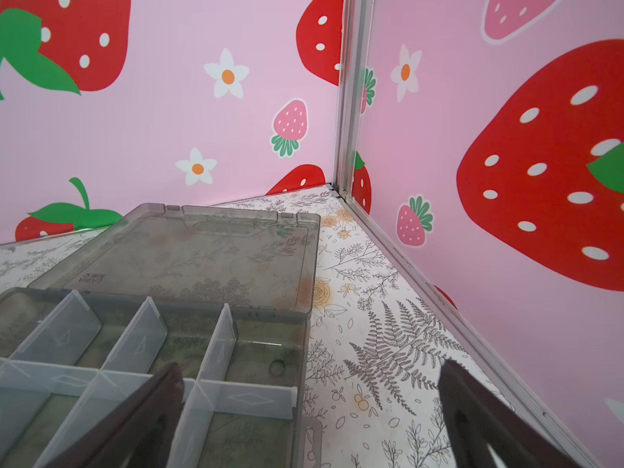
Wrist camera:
### Would you say the point at (480, 191) lies more than 0.7 metres from where the camera is? (Y/N)
N

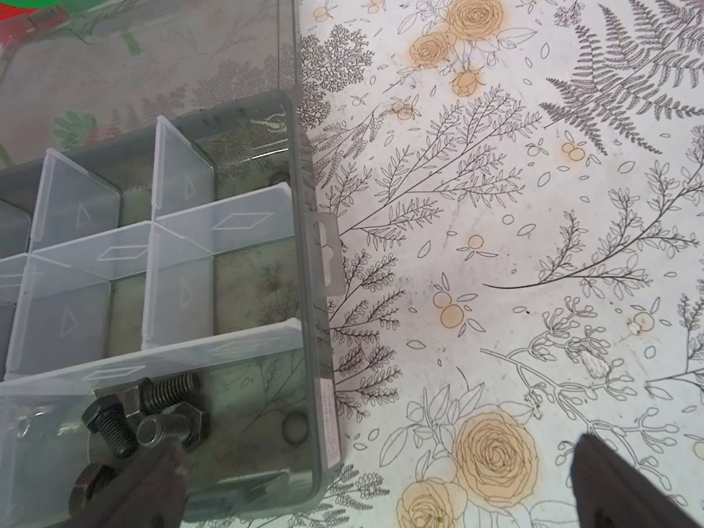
### Would you say the point at (513, 520) lies more than 0.23 metres from where the camera is? (Y/N)
N

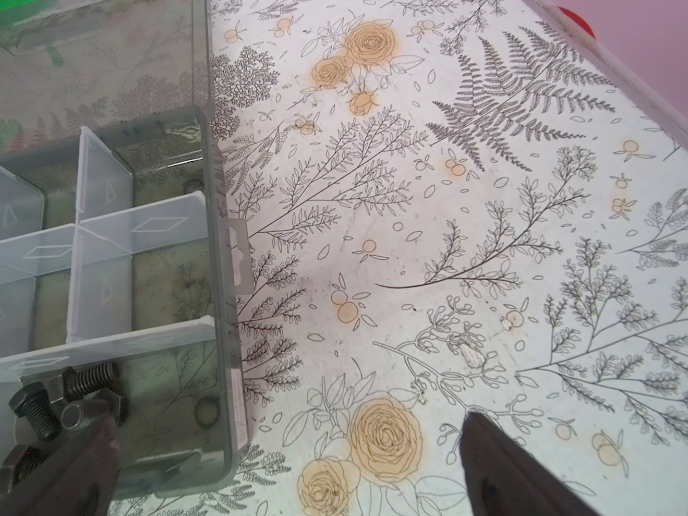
### Would you say the point at (392, 159) lies more than 0.1 metres from where the camera is? (Y/N)
Y

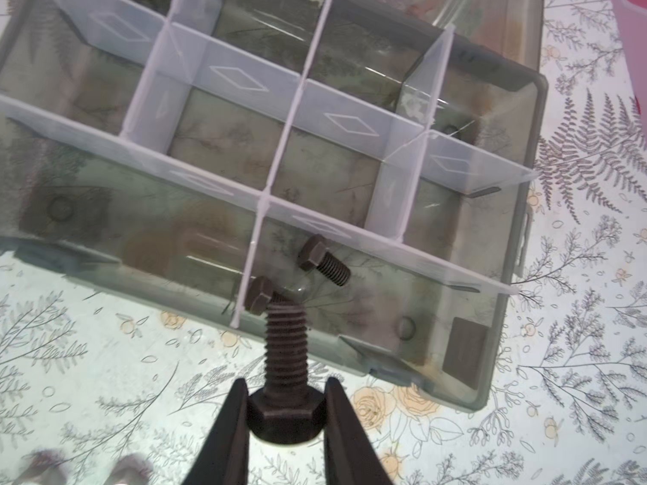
### Would you say the point at (246, 68) lies more than 0.3 metres from where the camera is? (Y/N)
N

